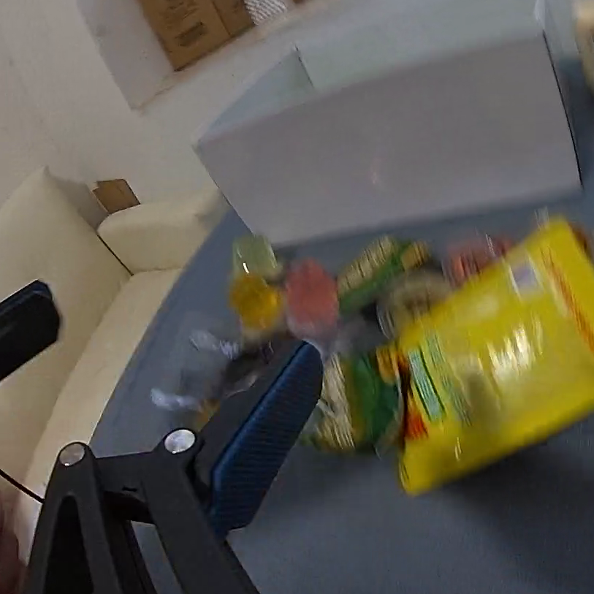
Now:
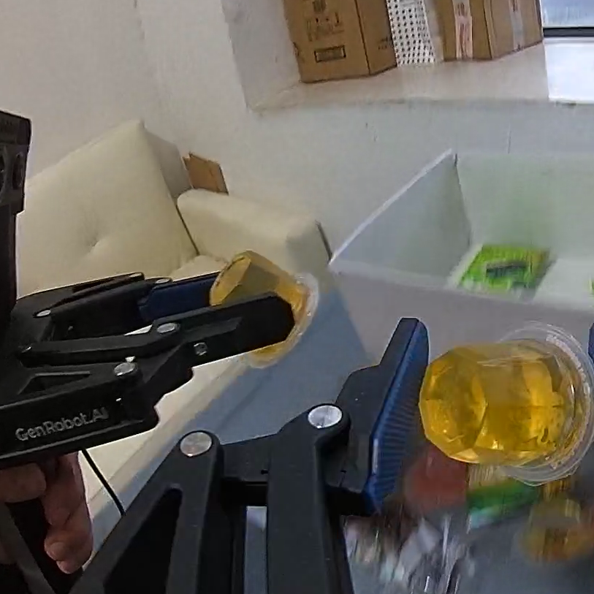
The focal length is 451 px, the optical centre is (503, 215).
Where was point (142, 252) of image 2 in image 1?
[83, 292]
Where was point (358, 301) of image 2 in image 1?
[222, 170]
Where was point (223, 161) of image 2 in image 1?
[126, 174]
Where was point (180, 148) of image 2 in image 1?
[88, 182]
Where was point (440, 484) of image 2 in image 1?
[319, 300]
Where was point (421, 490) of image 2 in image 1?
[306, 317]
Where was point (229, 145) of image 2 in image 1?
[125, 154]
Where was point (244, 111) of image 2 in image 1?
[129, 114]
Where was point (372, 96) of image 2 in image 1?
[232, 49]
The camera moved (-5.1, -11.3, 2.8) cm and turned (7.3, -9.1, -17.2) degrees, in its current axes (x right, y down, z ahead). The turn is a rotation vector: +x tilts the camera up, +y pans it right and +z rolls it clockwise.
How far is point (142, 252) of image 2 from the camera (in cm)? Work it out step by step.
Same point in image 1: (83, 292)
Lens distortion: too large to triangulate
Depth ≈ 94.5 cm
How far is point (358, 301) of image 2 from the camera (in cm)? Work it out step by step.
Same point in image 1: (222, 170)
Lens distortion: too large to triangulate
Depth ≈ 31.0 cm
